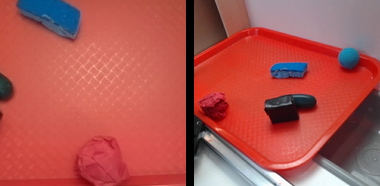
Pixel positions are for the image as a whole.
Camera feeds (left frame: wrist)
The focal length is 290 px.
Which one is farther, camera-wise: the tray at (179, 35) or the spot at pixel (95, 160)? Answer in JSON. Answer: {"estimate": "tray at (179, 35)"}
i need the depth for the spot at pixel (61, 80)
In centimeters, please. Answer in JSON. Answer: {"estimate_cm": 30.3}
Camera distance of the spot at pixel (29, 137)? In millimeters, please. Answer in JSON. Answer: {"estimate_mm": 292}
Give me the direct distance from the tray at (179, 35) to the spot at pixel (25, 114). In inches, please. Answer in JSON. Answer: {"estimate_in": 7.3}
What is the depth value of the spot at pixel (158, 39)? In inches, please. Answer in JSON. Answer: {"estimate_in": 12.3}
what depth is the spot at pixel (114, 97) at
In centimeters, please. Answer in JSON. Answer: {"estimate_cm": 30.0}
